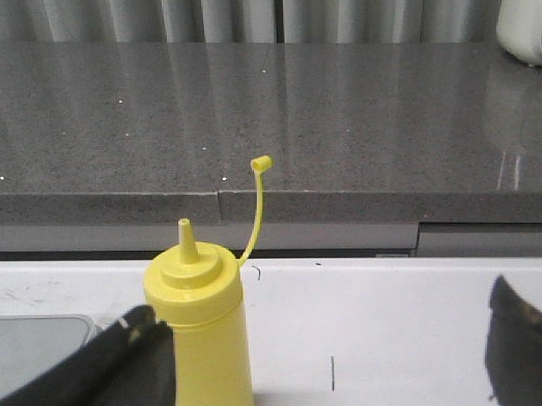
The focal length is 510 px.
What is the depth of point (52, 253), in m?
0.608
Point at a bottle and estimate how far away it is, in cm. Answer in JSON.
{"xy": [193, 288], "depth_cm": 31.6}
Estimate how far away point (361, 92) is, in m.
0.835
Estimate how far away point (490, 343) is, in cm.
11.3
